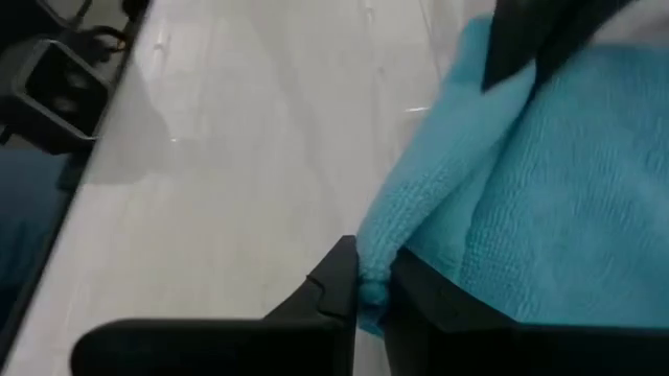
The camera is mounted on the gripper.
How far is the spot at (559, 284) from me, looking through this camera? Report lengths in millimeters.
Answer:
130 millimeters from the camera.
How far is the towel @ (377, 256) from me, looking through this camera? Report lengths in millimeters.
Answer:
89 millimeters from the camera.
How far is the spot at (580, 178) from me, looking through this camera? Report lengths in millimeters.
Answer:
144 millimeters from the camera.
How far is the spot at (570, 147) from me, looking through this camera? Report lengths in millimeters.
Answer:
149 millimeters from the camera.
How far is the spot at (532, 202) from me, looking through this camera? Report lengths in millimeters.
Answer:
140 millimeters from the camera.
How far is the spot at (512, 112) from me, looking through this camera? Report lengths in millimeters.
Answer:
144 millimeters from the camera.
